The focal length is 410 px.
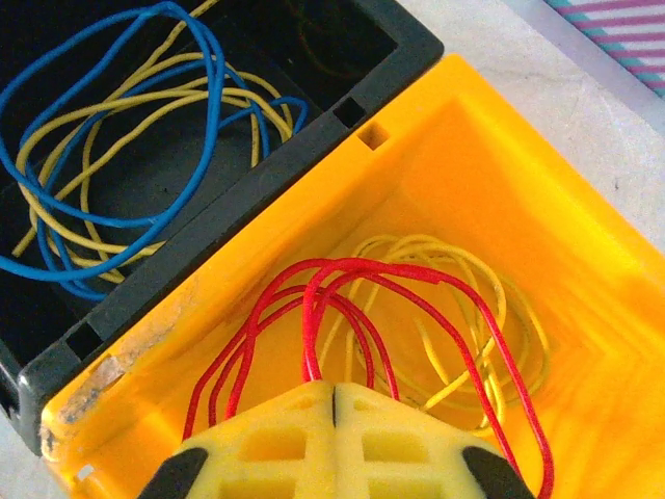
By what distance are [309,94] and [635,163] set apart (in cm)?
15.9

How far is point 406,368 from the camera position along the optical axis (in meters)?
0.165

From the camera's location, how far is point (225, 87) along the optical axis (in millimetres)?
170

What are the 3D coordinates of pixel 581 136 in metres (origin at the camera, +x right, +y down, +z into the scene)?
(0.122, -0.055, 0.195)

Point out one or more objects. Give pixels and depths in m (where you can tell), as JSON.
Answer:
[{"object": "yellow bin", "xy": [499, 187], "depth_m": 0.122}, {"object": "black bin", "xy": [240, 213], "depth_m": 0.104}, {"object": "red cable", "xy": [387, 268]}]

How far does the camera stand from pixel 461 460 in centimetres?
6.0

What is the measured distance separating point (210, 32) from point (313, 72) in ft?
0.142

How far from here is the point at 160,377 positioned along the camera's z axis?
0.117 metres

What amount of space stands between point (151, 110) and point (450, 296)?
0.156 meters

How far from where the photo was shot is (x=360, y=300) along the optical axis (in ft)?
0.532

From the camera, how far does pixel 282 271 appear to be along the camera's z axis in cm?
12.7

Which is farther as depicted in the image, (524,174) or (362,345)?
(362,345)

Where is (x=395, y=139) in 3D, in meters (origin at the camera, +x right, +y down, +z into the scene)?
(0.018, -0.029, 0.108)

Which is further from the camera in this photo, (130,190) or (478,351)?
(130,190)

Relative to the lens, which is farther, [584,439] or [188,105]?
[188,105]

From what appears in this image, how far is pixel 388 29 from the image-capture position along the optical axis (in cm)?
11.4

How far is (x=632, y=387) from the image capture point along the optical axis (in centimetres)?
12.2
